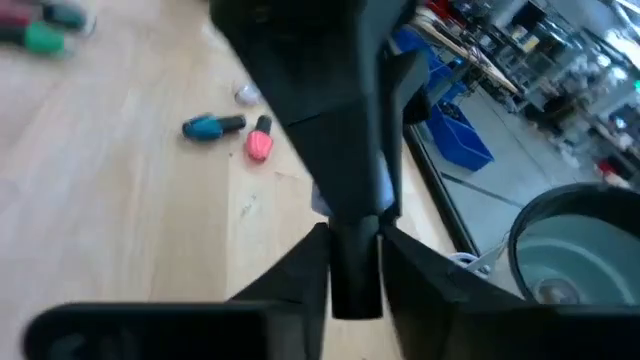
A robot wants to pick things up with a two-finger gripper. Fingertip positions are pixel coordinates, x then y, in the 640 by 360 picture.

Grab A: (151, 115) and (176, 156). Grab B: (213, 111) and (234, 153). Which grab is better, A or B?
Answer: B

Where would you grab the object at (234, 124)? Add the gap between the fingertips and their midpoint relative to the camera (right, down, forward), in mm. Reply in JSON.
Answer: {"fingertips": [[201, 109], [232, 152]], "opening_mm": 56, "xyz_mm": [-100, -50, 307]}

